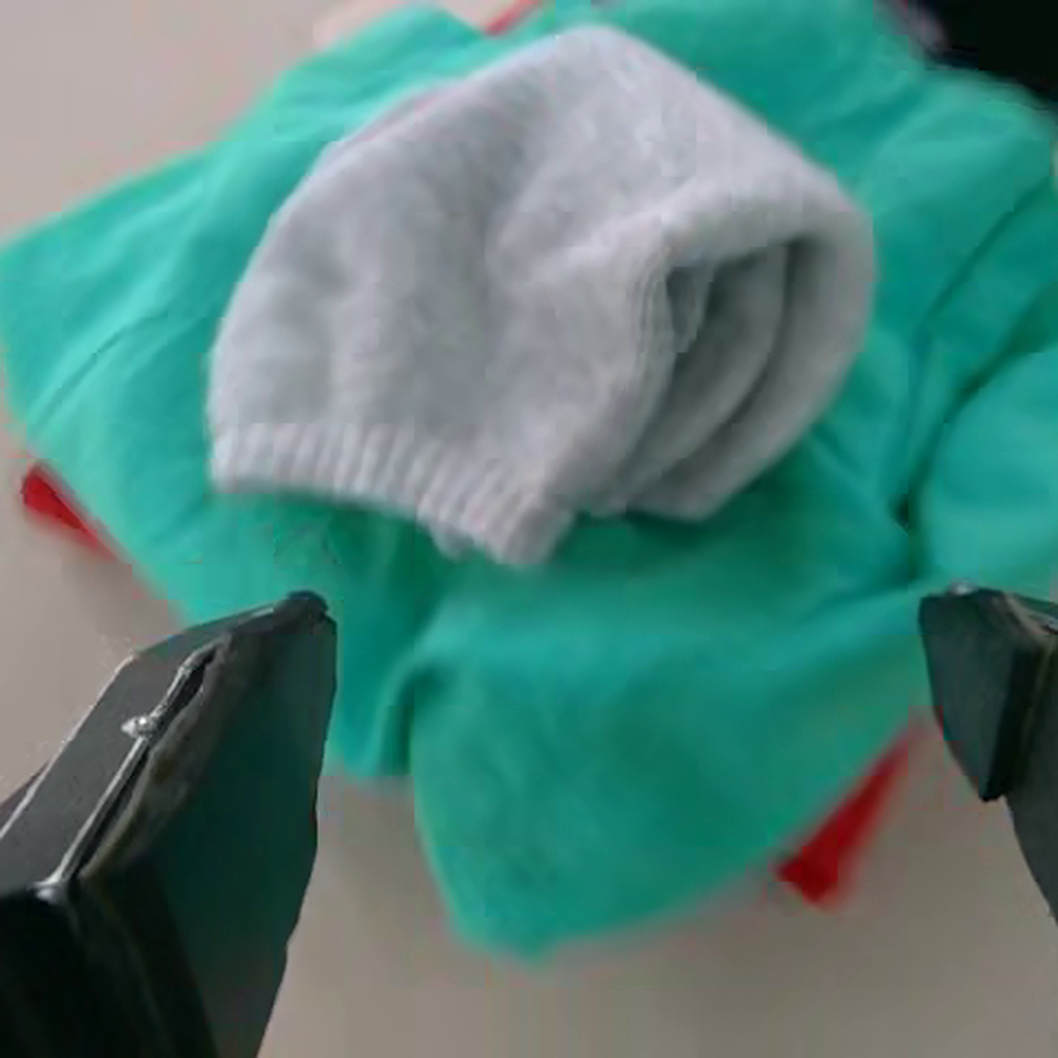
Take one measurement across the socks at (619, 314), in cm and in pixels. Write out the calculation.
Real size: about 10.9 cm
Endpoints: (272, 221), (842, 375)
Apparent size = sqrt((842 - 272)^2 + (375 - 221)^2) = 590 px
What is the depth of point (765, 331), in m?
0.139
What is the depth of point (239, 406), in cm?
15.7
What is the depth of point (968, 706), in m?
0.092
